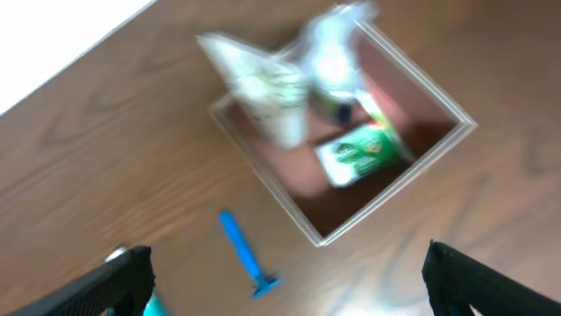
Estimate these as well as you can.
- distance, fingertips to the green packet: 11 inches.
